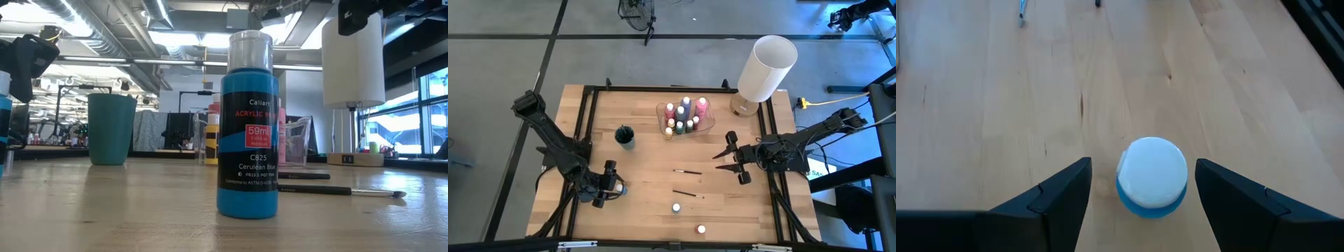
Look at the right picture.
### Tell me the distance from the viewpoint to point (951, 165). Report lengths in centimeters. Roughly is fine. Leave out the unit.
20

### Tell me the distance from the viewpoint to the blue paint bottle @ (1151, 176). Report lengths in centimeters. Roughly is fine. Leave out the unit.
9

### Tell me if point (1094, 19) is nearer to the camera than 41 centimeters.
yes

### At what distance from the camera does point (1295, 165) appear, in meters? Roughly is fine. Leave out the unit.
0.18

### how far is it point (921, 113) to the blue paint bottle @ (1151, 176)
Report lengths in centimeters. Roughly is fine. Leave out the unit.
26

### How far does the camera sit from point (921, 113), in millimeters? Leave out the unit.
228

